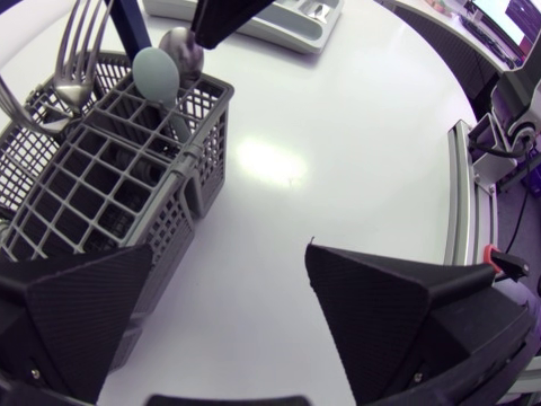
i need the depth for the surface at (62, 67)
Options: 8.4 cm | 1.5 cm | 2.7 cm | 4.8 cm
8.4 cm
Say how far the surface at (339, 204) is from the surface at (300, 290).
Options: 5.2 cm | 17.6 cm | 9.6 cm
9.6 cm
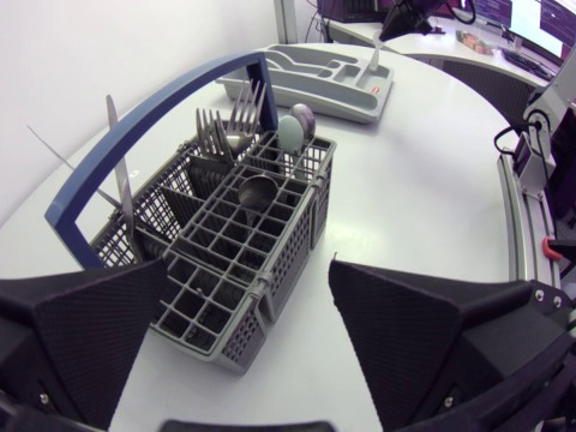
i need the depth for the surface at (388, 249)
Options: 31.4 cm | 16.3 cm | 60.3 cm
31.4 cm
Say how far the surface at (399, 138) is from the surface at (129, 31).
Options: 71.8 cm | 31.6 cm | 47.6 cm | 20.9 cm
71.8 cm
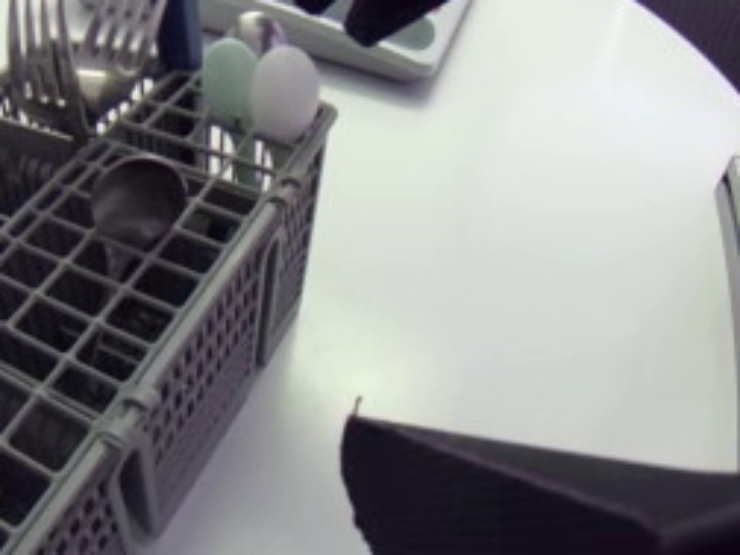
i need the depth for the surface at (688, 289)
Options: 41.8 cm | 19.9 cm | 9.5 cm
41.8 cm
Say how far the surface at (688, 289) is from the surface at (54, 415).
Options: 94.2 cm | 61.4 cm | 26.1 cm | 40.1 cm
40.1 cm
